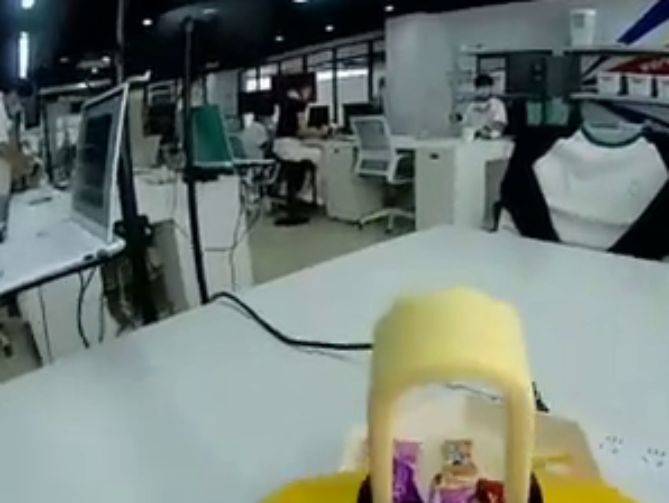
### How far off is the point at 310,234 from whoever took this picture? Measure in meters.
The point at 310,234 sits about 4.123 meters away.

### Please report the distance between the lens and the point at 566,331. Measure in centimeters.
Approximately 55.8 centimeters.

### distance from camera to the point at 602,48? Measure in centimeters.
Approximately 402.7 centimeters.

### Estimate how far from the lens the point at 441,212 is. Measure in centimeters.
346.0 centimeters or so.

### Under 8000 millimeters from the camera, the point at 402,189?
Yes

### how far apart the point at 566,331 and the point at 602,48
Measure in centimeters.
About 479.5 centimeters, straight-line.

